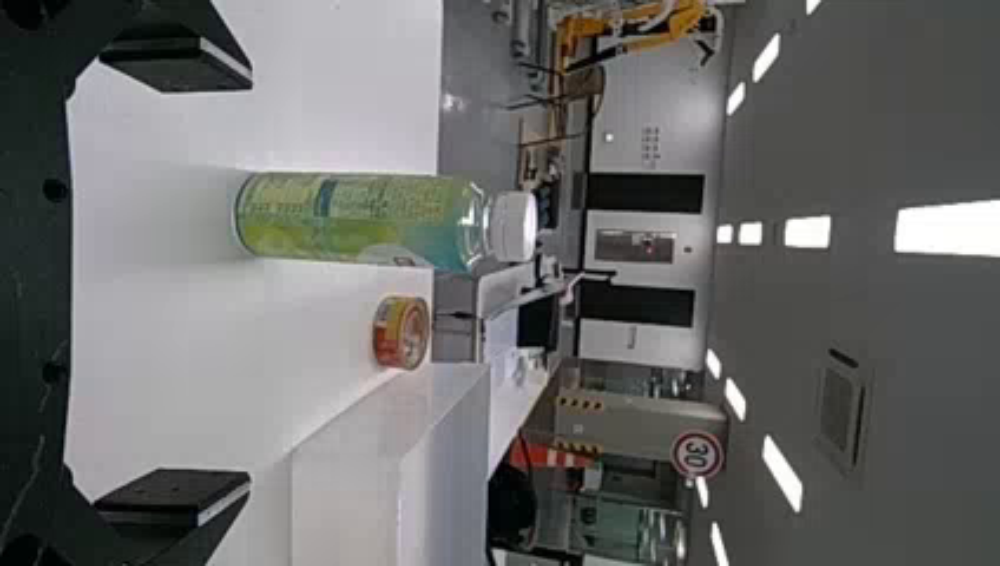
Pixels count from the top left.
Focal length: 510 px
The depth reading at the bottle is 0.285 meters.
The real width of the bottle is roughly 0.052 meters.
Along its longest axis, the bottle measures 0.186 meters.
